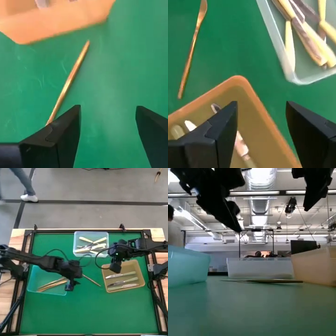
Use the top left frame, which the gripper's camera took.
<question>Where does the orange tray located at (45,21) lie vertically with respect to the gripper's line of approach, according to the wrist camera? Answer in m.</question>
<answer>up 0.068</answer>
<question>Must the end effector translate rightward to align with the orange tray located at (45,21)? True or false?</question>
<answer>false</answer>
